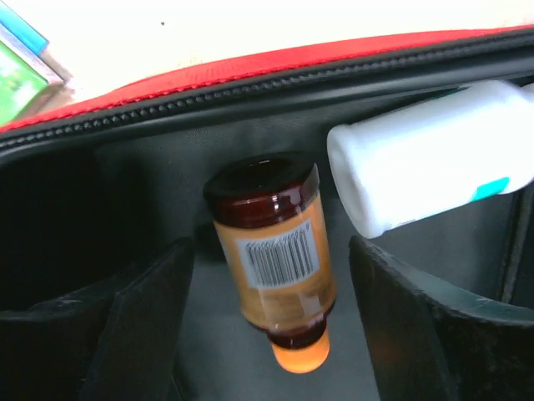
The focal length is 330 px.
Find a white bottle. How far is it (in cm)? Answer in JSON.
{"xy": [432, 156], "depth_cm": 11.1}
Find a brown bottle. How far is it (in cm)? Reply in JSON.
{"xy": [264, 198], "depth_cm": 11.1}
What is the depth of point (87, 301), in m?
0.076
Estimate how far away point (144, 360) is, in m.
0.094
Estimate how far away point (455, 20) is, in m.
0.136
